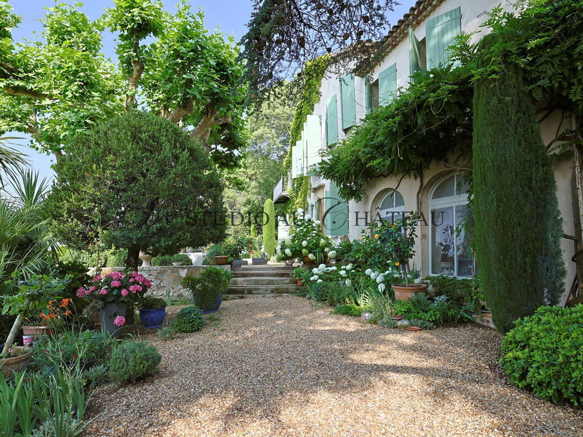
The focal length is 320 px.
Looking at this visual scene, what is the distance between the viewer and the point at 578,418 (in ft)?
8.04

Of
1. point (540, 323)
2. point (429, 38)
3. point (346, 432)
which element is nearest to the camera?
point (346, 432)

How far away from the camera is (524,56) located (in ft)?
12.5

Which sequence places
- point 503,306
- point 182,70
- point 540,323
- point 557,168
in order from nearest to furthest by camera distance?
point 540,323 → point 503,306 → point 557,168 → point 182,70

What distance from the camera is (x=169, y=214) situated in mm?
5275

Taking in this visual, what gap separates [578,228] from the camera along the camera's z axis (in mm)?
4133

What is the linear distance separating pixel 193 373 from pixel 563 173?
207 inches

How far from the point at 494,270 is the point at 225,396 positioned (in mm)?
3300

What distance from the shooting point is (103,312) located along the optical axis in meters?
4.77

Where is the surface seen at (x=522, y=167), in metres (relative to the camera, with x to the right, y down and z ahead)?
(2.62, -0.58, 3.74)

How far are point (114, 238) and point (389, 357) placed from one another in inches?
169

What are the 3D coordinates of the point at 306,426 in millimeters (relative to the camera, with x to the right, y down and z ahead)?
(105, 1515, 2344)

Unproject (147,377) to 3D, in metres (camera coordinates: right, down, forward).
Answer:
(-1.49, 1.63, 3.26)

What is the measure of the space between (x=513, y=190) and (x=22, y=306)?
512cm

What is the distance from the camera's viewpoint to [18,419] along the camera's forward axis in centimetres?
234

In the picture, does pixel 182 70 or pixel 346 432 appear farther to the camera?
pixel 182 70

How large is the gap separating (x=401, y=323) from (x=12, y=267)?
18.3ft

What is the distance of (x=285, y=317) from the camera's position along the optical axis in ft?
19.6

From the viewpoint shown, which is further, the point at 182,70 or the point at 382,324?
the point at 182,70

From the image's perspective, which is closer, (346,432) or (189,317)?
(346,432)

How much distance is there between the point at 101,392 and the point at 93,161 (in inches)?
141

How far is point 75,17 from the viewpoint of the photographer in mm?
9329

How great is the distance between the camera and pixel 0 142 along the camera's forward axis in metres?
5.78
